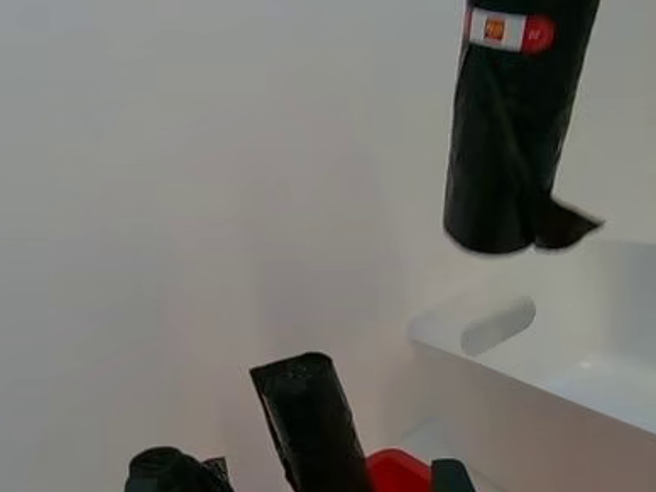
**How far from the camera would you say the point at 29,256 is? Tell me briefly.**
The camera is separated from the point at 29,256 by 39.7 centimeters.

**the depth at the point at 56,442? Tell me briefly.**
In camera coordinates, the point at 56,442 has a depth of 41.6 centimeters.

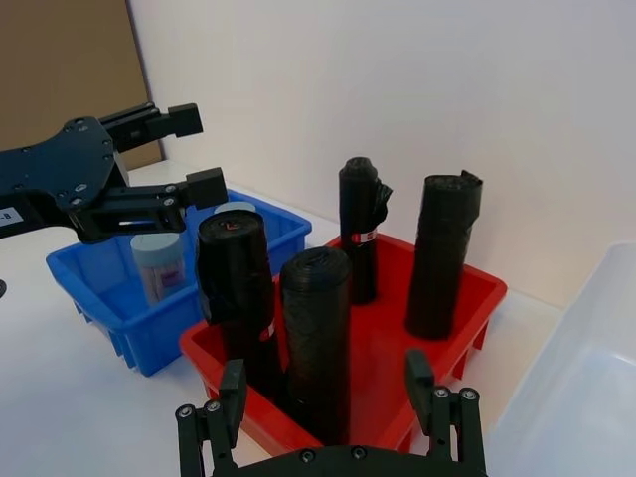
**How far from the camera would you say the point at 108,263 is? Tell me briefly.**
The camera is separated from the point at 108,263 by 46.7 centimeters.

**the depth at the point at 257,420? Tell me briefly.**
In camera coordinates, the point at 257,420 has a depth of 24.3 centimeters.

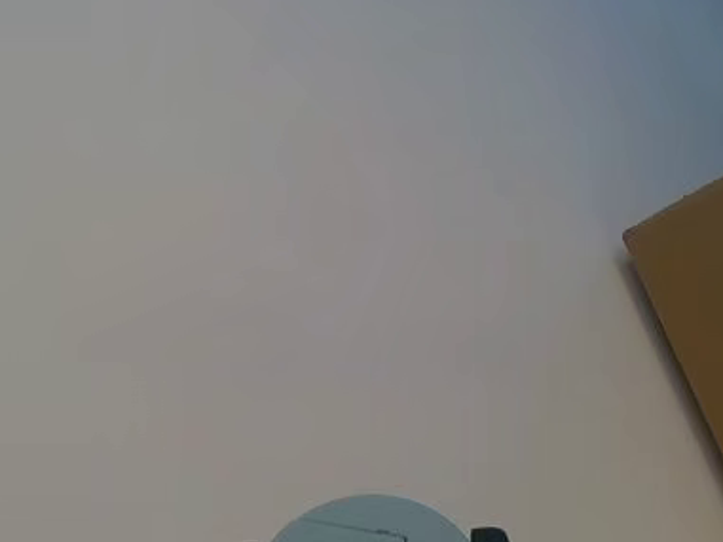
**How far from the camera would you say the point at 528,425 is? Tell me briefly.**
The camera is separated from the point at 528,425 by 69.1 centimeters.

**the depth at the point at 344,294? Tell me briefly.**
In camera coordinates, the point at 344,294 has a depth of 61.6 centimeters.

